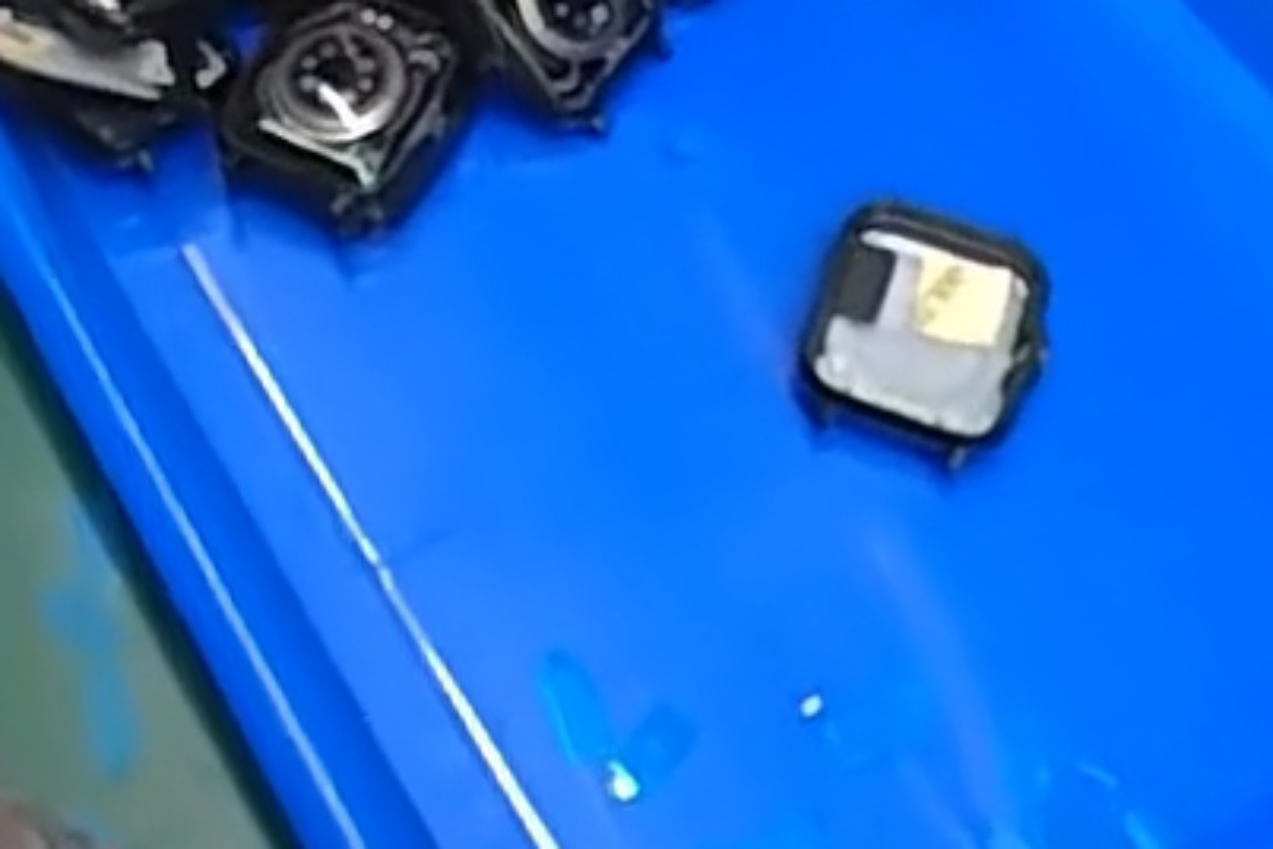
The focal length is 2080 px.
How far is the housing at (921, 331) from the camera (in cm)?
36.9
